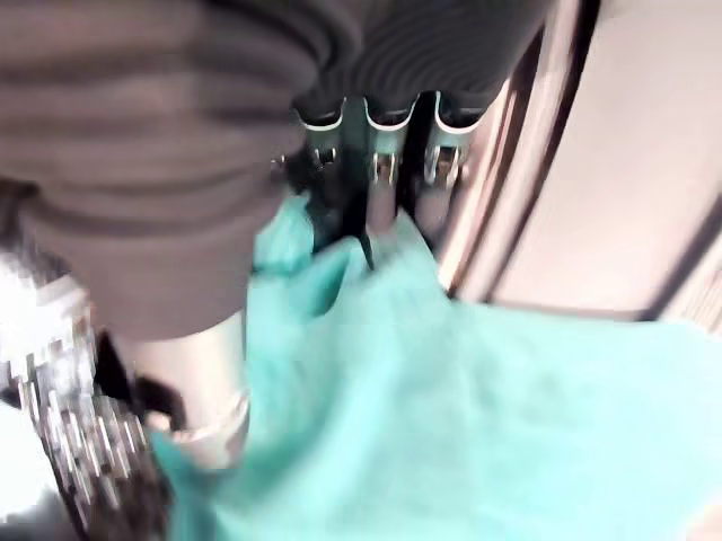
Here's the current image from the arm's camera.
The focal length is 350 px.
Let me know the depth of pixel (164, 387). Answer in inches. Answer in a sentence.
=> As far as I can tell, pixel (164, 387) is 2.7 in from the camera.
How far from the camera would you say pixel (656, 407) is in inches? Answer in a sentence.
=> Along the camera's viewing axis, pixel (656, 407) is 5.3 in out.
How far away from the viewer does pixel (396, 129) sit in inches? Answer in a sentence.
=> The camera is separated from pixel (396, 129) by 3.9 in.
What distance is pixel (651, 380) from the camera at in inches? Answer in a sentence.
=> Pixel (651, 380) appears at a camera distance of 5.4 in.
Let me know the depth of pixel (389, 153). Answer in inches. Answer in a sentence.
=> Pixel (389, 153) lies at roughly 4.2 in from the camera.
What depth would a depth sensor at the camera report for pixel (360, 36) in inches? Answer in a sentence.
=> Pixel (360, 36) lies at roughly 2.3 in from the camera.
From the camera, how far is pixel (646, 317) in inches? Answer in a sentence.
=> From the lens, pixel (646, 317) is about 5.8 in away.
Tell me the distance between pixel (396, 129) and pixel (389, 153). Answer in inches. Answer in a sentence.
=> Pixel (389, 153) lies at a distance from pixel (396, 129) of about 0.4 in.
